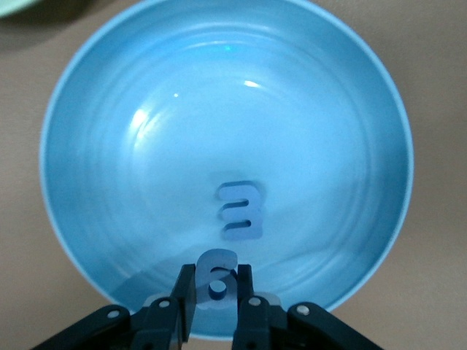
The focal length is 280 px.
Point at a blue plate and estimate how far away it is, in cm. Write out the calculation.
Pixel: (192, 101)
Opposite edges: (40, 155), (412, 154)
Apparent span = sqrt((412 - 40)^2 + (155 - 154)^2) = 372 px
True span ≈ 19.0 cm
Distance = focal length * true span / apparent span = 280 * 19.0 / 372 = 14.3 cm
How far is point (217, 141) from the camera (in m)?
0.163
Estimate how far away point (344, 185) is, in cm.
16.7
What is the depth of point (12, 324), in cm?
20.7
